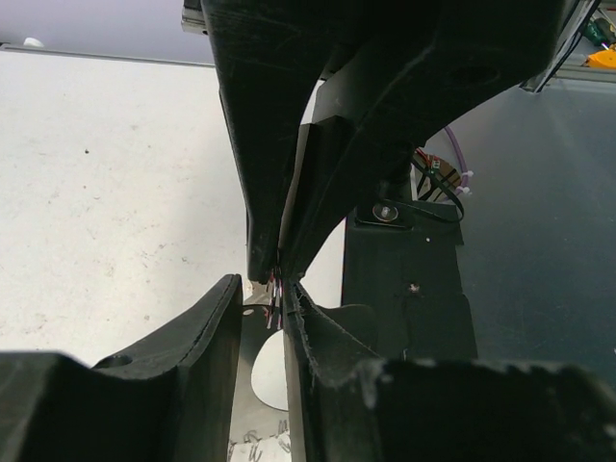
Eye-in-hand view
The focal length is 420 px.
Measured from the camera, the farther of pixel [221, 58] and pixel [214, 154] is pixel [214, 154].
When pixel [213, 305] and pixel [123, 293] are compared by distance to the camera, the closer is pixel [213, 305].
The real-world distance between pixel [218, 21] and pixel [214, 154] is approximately 53.0 centimetres.
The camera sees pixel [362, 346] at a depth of 8.5 centimetres.
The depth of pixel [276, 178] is 11.4 centimetres.
